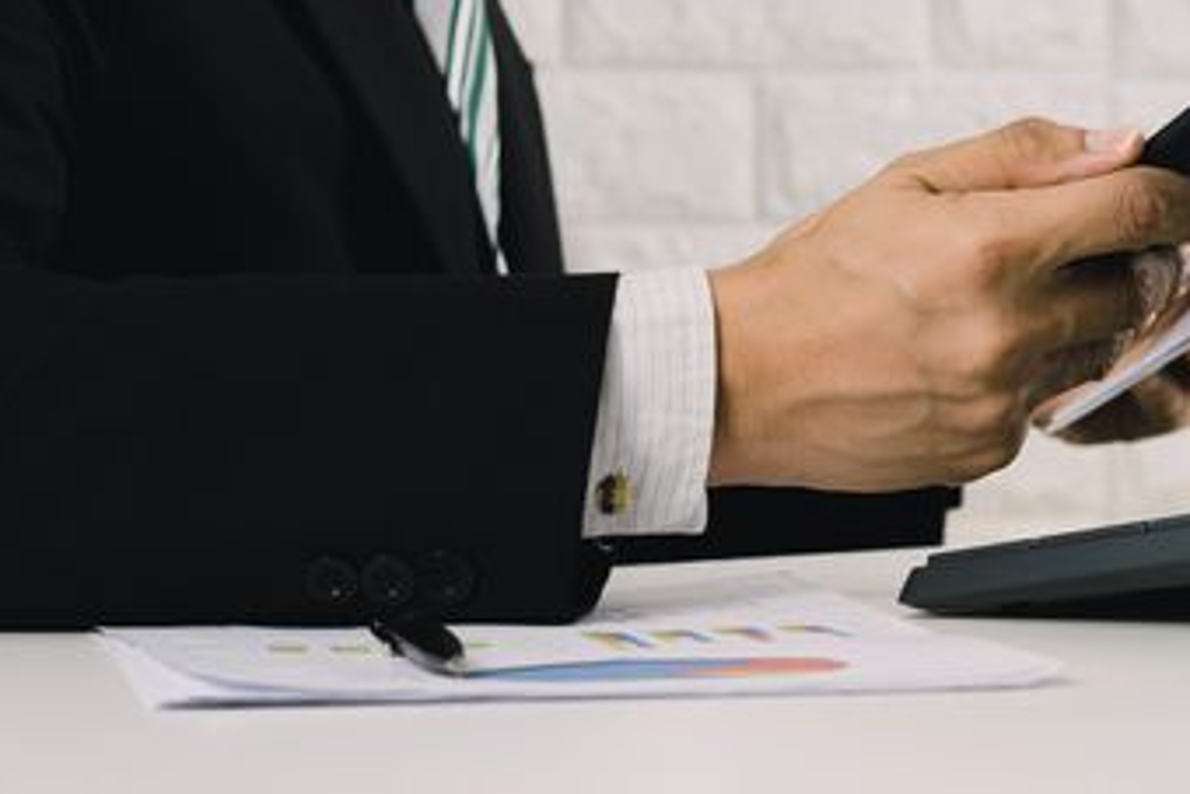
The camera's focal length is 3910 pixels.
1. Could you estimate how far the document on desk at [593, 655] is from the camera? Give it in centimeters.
I'd say 106.5 cm.
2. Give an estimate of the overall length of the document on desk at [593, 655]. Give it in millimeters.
About 253 mm, I think.
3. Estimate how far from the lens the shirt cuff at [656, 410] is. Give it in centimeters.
Estimated at 117.4 cm.
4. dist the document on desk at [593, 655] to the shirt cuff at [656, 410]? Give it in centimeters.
Just about 12.4 cm.
